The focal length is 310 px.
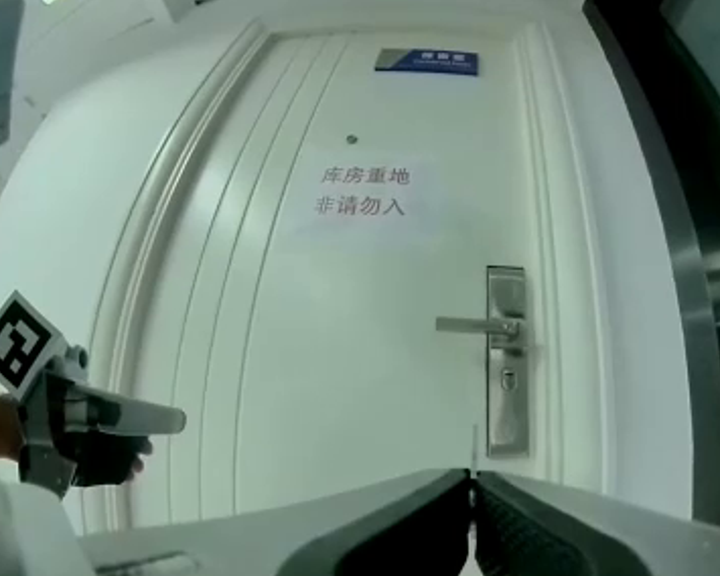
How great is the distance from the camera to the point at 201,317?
0.626 m

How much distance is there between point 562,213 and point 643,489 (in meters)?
0.509

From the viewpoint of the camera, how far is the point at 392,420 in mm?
469

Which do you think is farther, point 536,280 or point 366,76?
point 366,76

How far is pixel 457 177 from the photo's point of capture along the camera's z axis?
59.4 centimetres

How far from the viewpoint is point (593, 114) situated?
21.38 inches

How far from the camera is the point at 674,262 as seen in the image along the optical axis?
1.244ft

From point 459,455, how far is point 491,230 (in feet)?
1.339

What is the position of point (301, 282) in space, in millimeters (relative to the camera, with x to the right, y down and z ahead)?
(-109, -10, 594)

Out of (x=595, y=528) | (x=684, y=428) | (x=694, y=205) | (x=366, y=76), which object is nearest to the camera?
(x=595, y=528)

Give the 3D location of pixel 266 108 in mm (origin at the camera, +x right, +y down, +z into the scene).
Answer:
(-277, -480, 817)

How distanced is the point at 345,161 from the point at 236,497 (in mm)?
687

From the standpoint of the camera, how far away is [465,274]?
51.9cm

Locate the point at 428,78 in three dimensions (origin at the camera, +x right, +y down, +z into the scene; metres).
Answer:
(0.145, -0.565, 0.732)

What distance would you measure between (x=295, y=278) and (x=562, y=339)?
0.488 meters

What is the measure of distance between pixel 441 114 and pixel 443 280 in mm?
431

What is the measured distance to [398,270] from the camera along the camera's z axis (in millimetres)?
554

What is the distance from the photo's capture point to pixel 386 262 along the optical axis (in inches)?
22.24

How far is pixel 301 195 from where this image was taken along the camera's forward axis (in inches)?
26.29

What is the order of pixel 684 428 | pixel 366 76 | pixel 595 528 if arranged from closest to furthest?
pixel 595 528, pixel 684 428, pixel 366 76

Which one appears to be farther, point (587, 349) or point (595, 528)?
point (587, 349)

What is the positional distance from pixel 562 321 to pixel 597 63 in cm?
84.7
